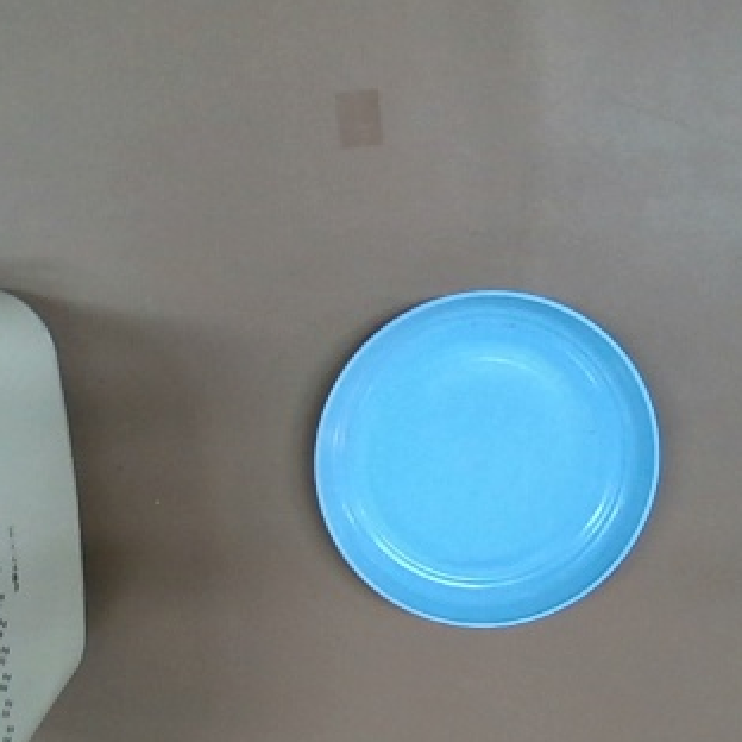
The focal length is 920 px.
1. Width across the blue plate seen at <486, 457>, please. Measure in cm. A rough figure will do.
approx. 20 cm
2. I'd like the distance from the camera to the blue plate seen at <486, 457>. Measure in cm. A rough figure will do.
approx. 54 cm
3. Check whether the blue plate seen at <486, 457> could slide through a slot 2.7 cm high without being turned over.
yes
